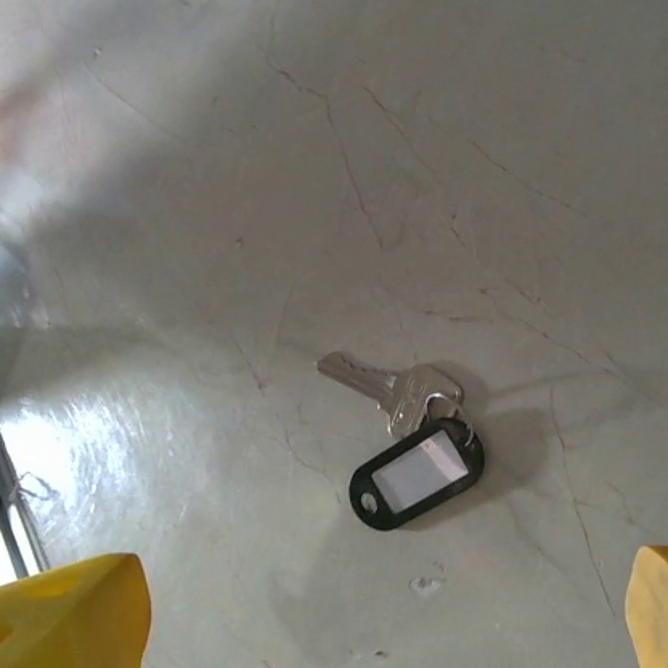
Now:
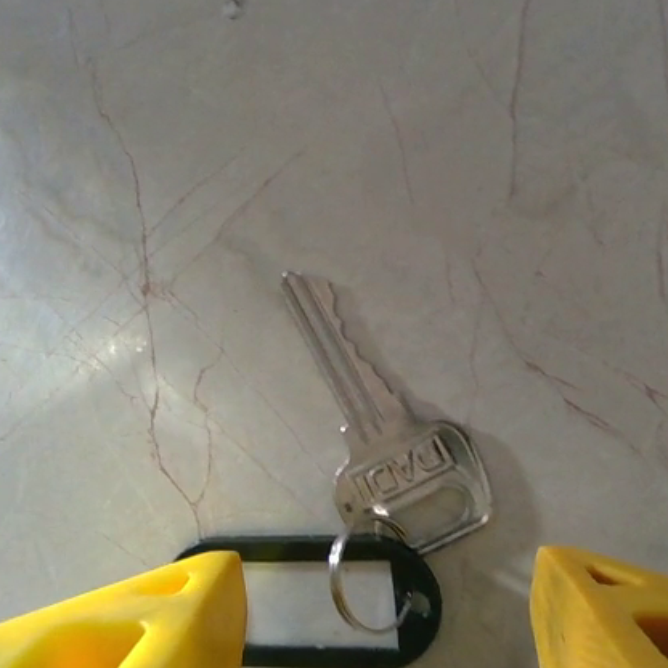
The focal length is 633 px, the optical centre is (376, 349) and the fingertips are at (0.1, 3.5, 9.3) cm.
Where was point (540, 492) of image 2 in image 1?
[469, 365]
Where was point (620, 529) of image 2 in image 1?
[508, 359]
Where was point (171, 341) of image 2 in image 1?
[280, 402]
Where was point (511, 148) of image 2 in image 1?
[371, 226]
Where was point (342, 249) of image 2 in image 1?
[327, 315]
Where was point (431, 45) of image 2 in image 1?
[319, 205]
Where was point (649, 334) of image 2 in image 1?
[468, 265]
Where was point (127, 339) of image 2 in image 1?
[263, 413]
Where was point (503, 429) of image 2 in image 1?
[432, 349]
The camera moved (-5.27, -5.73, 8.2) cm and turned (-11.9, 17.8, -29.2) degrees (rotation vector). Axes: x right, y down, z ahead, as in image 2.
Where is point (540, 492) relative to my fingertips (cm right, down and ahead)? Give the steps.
Match in image 1: (469, 365)
Lens distortion: small
Corrected for the turn = (469, 365) rotated by (11.9, -17.8, 29.2) degrees = (292, 231)
Parallax in y = 231 - 492 = -261 px
Pixels from centre = 231 - 349 = -118 px
Depth = (focal length * move down - pixels from centre * move ahead) / parallax = (633 * (-5.73) - (-118) * 8.2) / (-261) = (-3627.09 - (-967.6)) / (-261) = -2659.49 / (-261) = 10.2 cm
Right of the camera = (x - centre x) * depth / focal length = (540 - 376) * 10.2 / 633 = 2.6 cm
Down from the camera = (y - centre y) * depth / focal length = (492 - 349) * 10.2 / 633 = 2.3 cm
From the fingertips = (right, down, depth) - fingertips = (2.6, 2.3, 10.2) - (0.1, 3.5, 9.3) = (2.5, -1.2, 0.9) cm
Between the fingers? maybe
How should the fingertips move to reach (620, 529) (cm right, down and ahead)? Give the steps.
Match in image 1: (508, 359)
Lens distortion: small
Corrected for the turn = (508, 359) rotated by (11.9, -17.8, 29.2) degrees = (329, 246)
Parallax in x = 329 - 620 = -291 px
Pixels from centre = 329 - 376 = -47 px
Depth = (focal length * move right - pixels from centre * move ahead) / parallax = (633 * (-5.27) - (-47) * 8.2) / (-291) = (-3335.91 - (-385.4)) / (-291) = -2950.51 / (-291) = 10.1 cm
Right of the camera = (x - centre x) * depth / focal length = (620 - 376) * 10.1 / 633 = 3.9 cm
Down from the camera = (y - centre y) * depth / focal length = (529 - 349) * 10.1 / 633 = 2.9 cm
From the fingertips = (right, down, depth) - fingertips = (3.9, 2.9, 10.1) - (0.1, 3.5, 9.3) = (3.8, -0.6, 0.8) cm
Between the fingers? maybe
